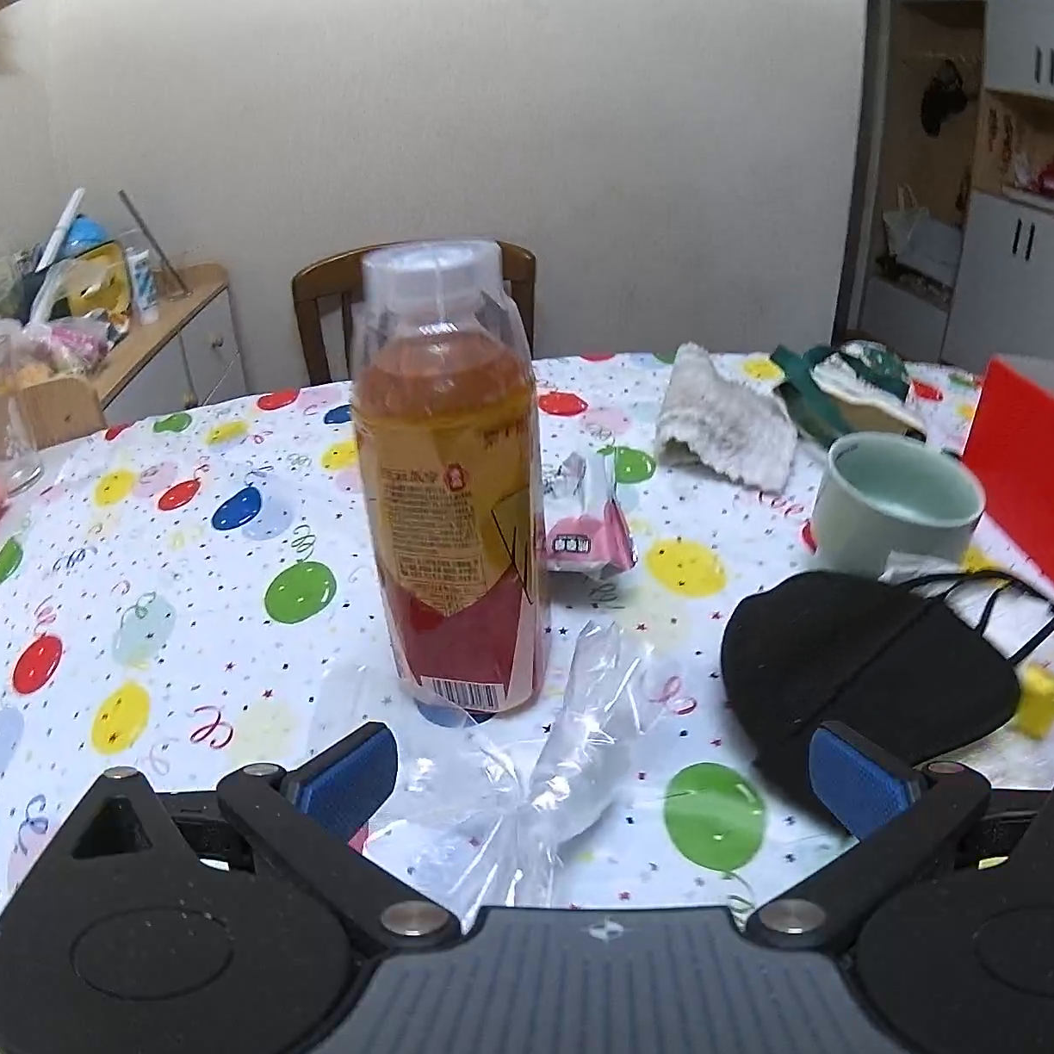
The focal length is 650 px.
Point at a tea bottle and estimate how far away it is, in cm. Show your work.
Position in the image: (455, 526)
Endpoints: (361, 484), (539, 473)
Apparent size = sqrt((539 - 361)^2 + (484 - 473)^2) = 178 px
True size: about 6.2 cm
Distance = focal length * true size / apparent size = 650 * 6.2 / 178 = 22.6 cm
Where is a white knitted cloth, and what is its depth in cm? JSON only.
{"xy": [728, 418], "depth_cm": 43.8}
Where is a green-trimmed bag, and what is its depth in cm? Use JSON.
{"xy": [857, 387], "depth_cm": 47.2}
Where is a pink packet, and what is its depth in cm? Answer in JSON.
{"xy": [589, 526], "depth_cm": 31.0}
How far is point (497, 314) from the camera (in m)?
0.194
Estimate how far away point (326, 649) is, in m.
0.298
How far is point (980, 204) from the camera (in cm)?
195.2
